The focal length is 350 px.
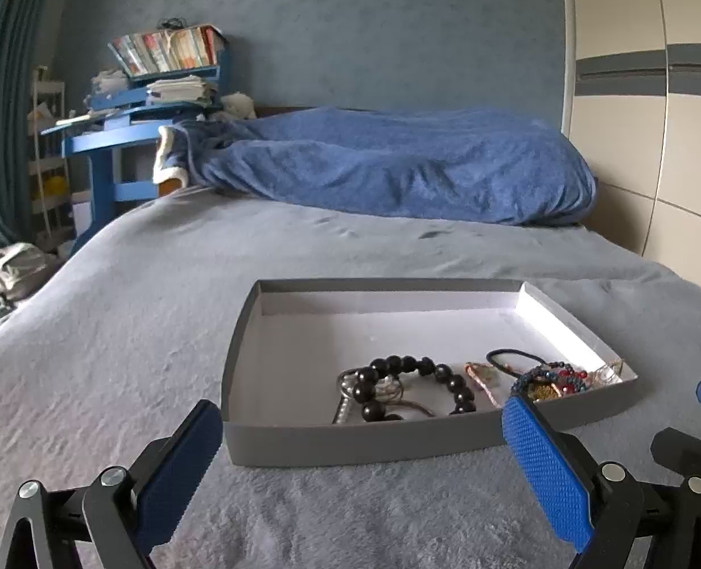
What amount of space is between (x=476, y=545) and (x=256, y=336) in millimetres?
233

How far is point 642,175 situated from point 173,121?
79.98 inches

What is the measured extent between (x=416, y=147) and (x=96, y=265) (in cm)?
96.7

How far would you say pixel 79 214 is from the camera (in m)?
1.478

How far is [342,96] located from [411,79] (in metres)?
0.373

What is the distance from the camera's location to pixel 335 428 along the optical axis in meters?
0.162

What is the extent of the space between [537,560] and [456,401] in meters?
0.125

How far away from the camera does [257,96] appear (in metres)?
1.569

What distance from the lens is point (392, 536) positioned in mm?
136

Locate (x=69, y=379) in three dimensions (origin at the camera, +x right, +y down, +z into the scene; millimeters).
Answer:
(-231, 73, 209)

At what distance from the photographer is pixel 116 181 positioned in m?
1.611

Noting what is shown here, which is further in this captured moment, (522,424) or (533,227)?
(533,227)

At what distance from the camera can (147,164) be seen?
1.633 metres

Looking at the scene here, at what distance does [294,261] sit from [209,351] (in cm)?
24.5

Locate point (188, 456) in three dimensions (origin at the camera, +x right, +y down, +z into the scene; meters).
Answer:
(-0.046, 0.047, 0.082)

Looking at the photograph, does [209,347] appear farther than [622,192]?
No

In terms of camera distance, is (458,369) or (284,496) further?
(458,369)

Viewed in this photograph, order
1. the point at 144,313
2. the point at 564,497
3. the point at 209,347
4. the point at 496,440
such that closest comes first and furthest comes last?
the point at 564,497 → the point at 496,440 → the point at 209,347 → the point at 144,313

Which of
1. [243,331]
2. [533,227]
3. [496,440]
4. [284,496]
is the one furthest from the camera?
[533,227]

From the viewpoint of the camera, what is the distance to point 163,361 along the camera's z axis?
0.838 ft

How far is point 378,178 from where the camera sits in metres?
0.973

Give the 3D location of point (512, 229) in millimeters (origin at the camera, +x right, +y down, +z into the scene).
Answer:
(433, -153, 866)

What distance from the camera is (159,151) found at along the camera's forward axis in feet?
2.870
